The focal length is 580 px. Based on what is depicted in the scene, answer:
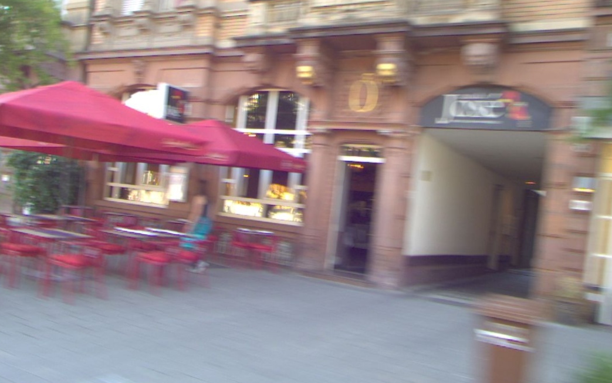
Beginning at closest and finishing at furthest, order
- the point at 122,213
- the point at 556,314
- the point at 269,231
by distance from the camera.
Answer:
the point at 556,314 < the point at 269,231 < the point at 122,213

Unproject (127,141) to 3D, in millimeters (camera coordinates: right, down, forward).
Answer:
(-2353, -624, 7618)

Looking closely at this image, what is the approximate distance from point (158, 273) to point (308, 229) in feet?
11.6

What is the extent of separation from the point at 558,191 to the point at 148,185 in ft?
38.7

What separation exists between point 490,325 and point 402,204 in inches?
259

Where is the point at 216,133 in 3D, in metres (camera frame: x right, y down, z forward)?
(-1.61, -0.98, 10.37)

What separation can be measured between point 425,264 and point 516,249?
11.0m

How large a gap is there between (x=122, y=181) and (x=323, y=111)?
6.20m

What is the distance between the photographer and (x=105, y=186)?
1504 cm

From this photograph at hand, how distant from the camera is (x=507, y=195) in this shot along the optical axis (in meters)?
19.5

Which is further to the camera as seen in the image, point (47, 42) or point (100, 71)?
point (100, 71)

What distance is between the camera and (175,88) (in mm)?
13167

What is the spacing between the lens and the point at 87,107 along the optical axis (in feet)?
25.2

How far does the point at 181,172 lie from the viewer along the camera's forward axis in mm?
13317

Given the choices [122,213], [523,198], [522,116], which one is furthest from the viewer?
[523,198]

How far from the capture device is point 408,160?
36.2 feet

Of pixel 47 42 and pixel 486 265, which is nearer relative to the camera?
pixel 47 42

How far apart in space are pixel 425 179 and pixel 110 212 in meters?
7.51

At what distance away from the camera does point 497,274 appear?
749 inches

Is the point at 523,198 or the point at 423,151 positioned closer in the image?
the point at 423,151

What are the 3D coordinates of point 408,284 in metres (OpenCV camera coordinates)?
(2.06, 1.81, 11.67)

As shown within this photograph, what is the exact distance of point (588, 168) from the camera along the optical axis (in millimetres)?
9524

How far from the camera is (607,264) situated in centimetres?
964
